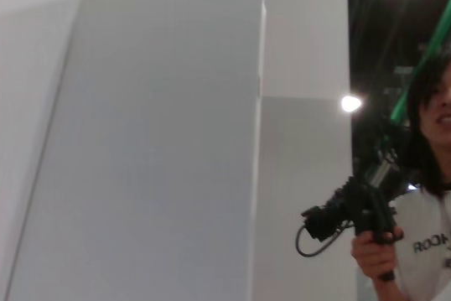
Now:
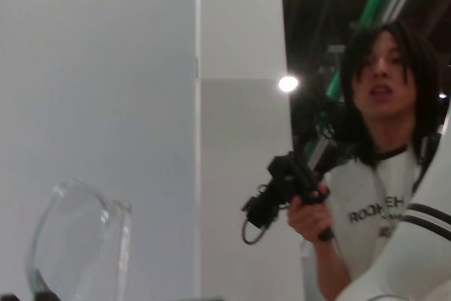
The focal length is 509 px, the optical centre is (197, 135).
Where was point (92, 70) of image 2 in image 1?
[158, 86]
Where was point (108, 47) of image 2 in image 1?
[174, 64]
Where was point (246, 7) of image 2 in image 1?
[310, 26]
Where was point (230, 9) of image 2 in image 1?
[294, 28]
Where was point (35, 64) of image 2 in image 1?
[106, 78]
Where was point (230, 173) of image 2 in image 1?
[286, 193]
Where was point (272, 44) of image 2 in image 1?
[336, 64]
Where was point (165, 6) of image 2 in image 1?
[231, 26]
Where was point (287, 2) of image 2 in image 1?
[354, 22]
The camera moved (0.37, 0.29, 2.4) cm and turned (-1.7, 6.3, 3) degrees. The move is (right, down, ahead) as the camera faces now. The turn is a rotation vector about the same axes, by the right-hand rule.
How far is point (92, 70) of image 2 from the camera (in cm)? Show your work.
In image 1: (158, 86)
Lens distortion: small
Corrected for the turn = (158, 86) rotated by (1.7, -6.3, -3) degrees = (98, 73)
Disparity in x = 98 - 92 = 6 px, too small to triangulate
Depth ≈ 91.4 cm
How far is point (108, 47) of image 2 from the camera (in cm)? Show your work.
In image 1: (174, 64)
Lens distortion: small
Corrected for the turn = (174, 64) rotated by (1.7, -6.3, -3) degrees = (113, 50)
Disparity in x = 113 - 108 = 5 px, too small to triangulate
Depth ≈ 93.3 cm
